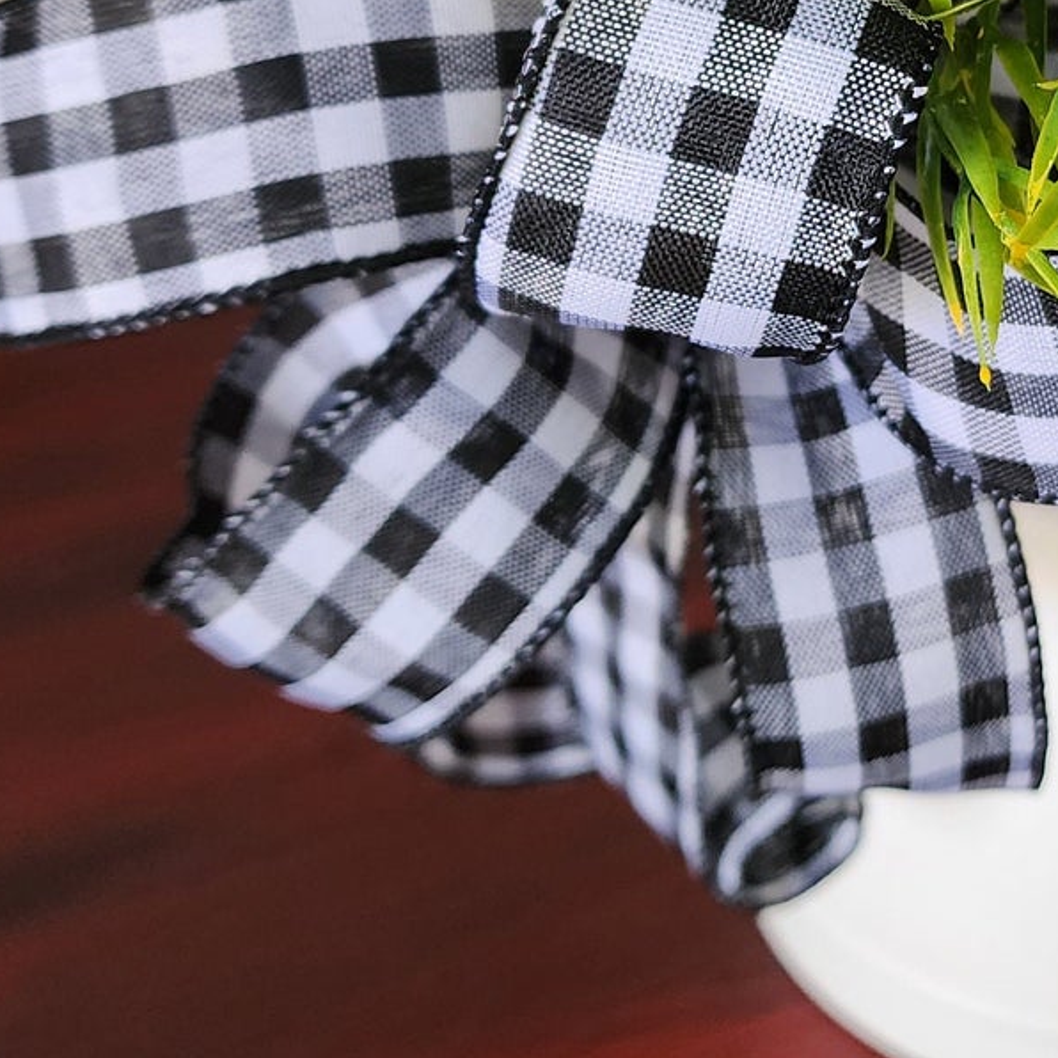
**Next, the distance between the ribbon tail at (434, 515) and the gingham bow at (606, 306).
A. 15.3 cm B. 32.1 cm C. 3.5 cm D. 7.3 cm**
D. 7.3 cm

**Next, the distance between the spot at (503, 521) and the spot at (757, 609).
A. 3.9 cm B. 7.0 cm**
A. 3.9 cm

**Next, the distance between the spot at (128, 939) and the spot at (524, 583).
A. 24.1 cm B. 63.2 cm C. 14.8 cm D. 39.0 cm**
C. 14.8 cm

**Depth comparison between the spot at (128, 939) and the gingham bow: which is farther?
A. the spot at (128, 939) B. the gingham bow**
A. the spot at (128, 939)

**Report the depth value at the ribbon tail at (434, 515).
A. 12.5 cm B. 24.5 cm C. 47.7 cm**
C. 47.7 cm

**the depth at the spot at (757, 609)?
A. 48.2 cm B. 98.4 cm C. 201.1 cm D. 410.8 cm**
A. 48.2 cm

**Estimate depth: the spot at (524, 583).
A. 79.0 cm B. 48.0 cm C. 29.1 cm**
B. 48.0 cm

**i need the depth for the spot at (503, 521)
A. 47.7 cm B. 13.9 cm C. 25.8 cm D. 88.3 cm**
A. 47.7 cm

